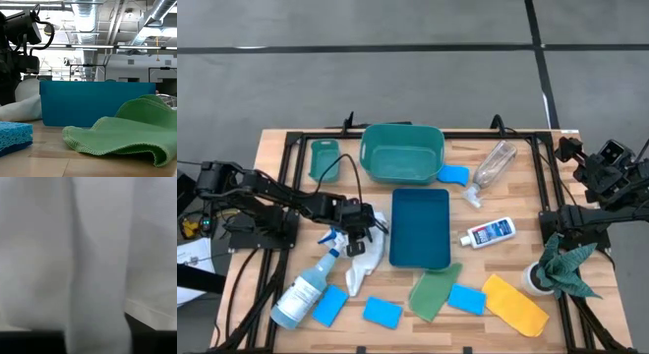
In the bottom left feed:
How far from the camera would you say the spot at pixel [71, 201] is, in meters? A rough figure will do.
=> 0.11 m
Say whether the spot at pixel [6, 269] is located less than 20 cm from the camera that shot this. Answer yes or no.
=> Yes
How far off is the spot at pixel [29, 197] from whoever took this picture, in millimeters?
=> 105 mm
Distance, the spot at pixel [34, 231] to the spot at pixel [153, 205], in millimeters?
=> 81 mm
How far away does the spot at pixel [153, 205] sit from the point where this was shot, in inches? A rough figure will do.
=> 5 in
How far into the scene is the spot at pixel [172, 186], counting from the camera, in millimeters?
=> 119 mm
